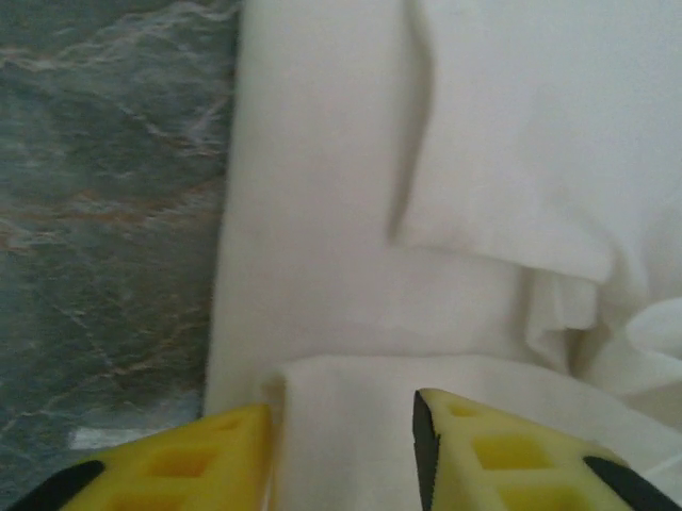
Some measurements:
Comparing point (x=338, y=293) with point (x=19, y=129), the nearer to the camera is point (x=19, y=129).
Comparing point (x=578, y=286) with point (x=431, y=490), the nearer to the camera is point (x=431, y=490).
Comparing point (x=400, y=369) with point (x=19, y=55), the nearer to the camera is point (x=19, y=55).
